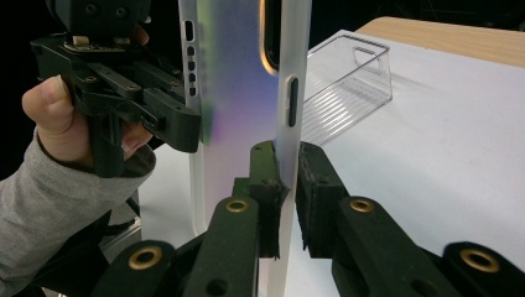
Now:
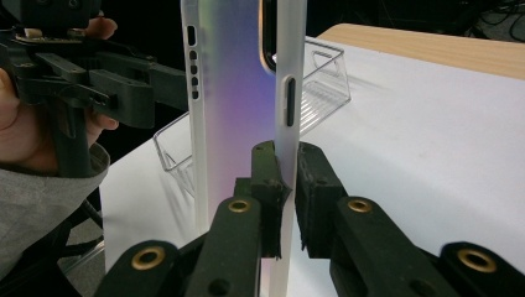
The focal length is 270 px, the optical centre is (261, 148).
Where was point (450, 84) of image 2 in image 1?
[508, 85]
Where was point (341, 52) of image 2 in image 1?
[386, 49]
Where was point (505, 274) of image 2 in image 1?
on the gripper
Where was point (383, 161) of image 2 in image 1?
[427, 166]
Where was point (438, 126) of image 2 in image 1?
[493, 132]
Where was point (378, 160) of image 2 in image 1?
[421, 165]
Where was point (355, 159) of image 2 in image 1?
[397, 162]
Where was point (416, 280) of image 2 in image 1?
on the gripper
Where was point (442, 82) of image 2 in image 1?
[499, 83]
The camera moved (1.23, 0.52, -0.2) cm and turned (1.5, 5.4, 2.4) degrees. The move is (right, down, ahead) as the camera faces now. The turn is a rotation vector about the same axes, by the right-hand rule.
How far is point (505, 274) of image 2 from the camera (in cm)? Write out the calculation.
Same point in image 1: it moves with the camera, so can't triangulate
Estimated depth ≈ 5.2 cm
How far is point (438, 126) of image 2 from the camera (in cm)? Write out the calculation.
Same point in image 1: (493, 132)
Lens distortion: small
Without the rotation = (493, 132) rotated by (-1.5, -5.4, -2.4) degrees = (451, 131)
Disparity in x = 451 - 438 = 13 px
Pixels from centre = 451 - 261 = 190 px
Depth = (focal length * move right - pixels from centre * move ahead) / disparity = (270 * 1.23 - 190 * (-0.2)) / 13 = (332.1 - (-38)) / 13 = 370.1 / 13 = 28.5 cm
